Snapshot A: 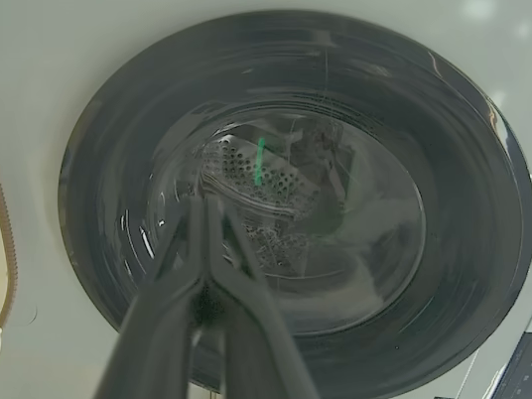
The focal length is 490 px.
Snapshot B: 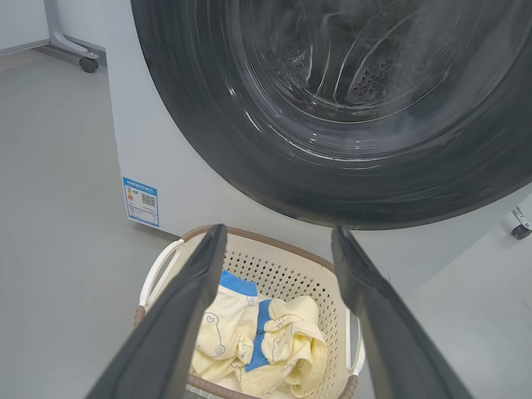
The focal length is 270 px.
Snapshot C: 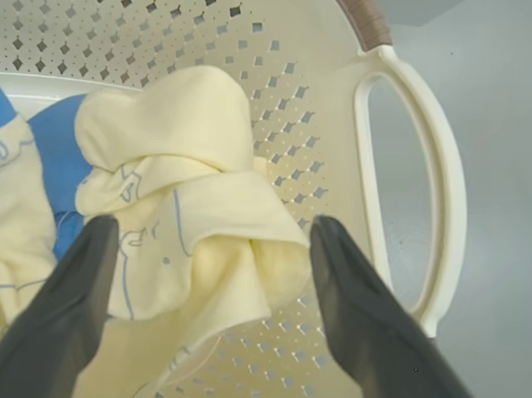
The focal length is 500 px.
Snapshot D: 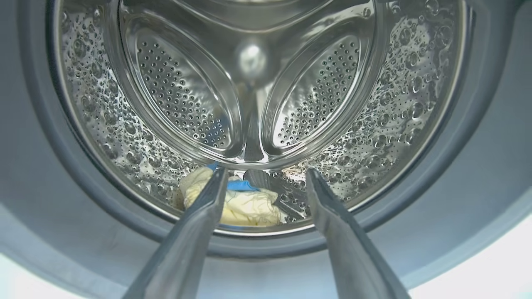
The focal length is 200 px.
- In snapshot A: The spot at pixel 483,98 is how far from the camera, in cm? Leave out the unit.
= 44.7
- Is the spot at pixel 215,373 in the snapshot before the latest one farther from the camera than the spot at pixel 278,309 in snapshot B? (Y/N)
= N
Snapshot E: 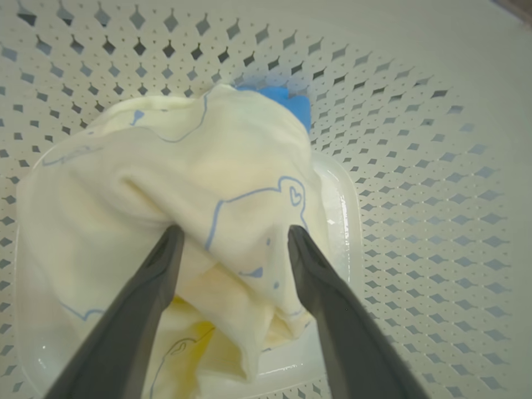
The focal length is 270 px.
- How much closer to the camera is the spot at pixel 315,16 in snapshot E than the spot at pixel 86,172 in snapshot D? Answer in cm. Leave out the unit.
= 5.4
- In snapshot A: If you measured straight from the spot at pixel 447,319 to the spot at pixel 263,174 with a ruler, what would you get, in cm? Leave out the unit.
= 26.0
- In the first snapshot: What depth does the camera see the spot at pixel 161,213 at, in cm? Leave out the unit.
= 57.8
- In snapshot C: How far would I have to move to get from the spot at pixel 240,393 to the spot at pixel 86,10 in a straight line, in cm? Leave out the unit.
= 19.1
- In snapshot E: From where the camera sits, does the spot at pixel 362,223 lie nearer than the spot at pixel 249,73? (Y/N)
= N
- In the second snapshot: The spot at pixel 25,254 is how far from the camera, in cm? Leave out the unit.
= 49.1
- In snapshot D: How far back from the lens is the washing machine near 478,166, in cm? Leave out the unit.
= 12.3
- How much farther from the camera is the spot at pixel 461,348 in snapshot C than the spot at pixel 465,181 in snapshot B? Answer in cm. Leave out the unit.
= 12.7
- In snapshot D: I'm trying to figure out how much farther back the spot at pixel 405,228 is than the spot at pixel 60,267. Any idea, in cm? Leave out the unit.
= 4.0
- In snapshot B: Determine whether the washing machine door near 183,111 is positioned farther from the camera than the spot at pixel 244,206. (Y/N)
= N
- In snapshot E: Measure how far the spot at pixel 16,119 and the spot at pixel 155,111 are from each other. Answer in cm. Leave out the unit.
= 7.1
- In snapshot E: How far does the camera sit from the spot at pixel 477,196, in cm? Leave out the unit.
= 14.4
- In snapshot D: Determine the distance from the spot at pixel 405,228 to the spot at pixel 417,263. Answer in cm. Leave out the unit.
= 2.7
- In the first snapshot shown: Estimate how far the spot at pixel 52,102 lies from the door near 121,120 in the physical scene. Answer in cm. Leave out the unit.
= 9.4
